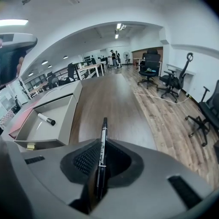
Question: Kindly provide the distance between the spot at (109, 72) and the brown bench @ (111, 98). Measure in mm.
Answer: 4245

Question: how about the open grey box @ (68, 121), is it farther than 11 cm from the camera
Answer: Yes.

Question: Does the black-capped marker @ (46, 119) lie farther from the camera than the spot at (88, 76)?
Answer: No.

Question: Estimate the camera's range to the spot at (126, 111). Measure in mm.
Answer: 182

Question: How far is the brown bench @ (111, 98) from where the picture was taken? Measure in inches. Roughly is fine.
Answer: 9

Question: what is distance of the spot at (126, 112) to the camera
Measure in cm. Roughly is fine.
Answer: 18

